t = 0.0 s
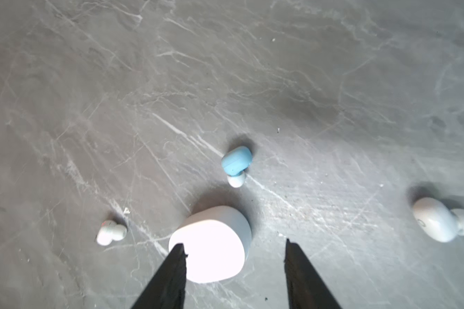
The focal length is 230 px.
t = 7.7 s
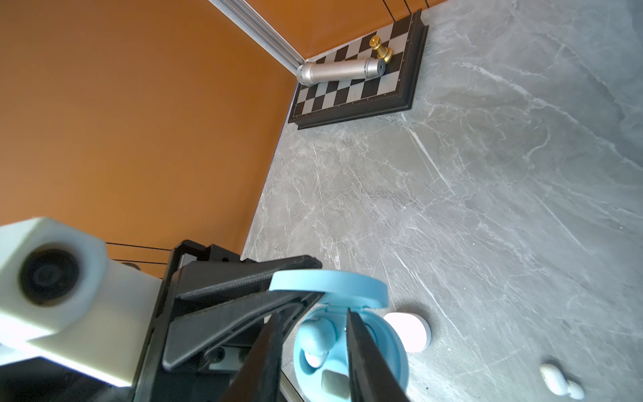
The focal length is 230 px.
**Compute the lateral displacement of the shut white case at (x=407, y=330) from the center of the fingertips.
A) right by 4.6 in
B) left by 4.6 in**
A

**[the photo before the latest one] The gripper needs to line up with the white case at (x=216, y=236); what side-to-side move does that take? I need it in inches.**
Left by 0.5 in.

